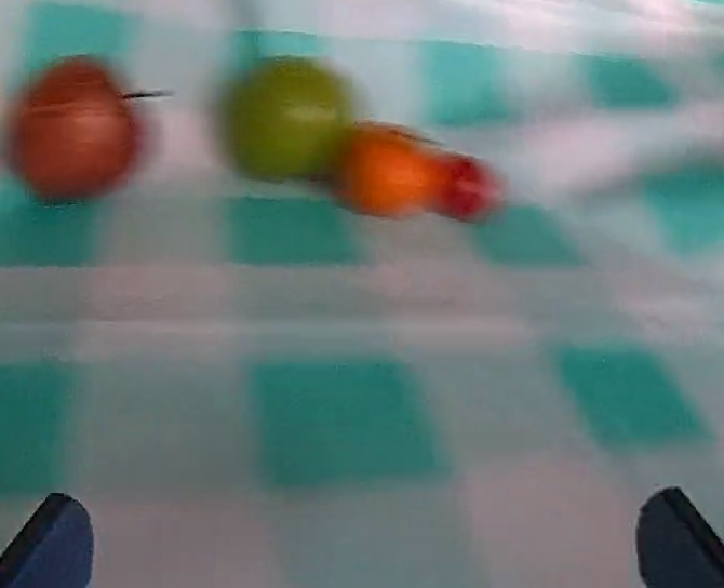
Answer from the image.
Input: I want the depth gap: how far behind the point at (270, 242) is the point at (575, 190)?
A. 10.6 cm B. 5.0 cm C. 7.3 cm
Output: C
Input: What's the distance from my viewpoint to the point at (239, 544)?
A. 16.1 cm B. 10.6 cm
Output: A
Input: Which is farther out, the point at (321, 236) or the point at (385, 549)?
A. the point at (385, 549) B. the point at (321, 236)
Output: B
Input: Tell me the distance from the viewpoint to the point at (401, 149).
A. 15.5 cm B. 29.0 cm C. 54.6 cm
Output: B
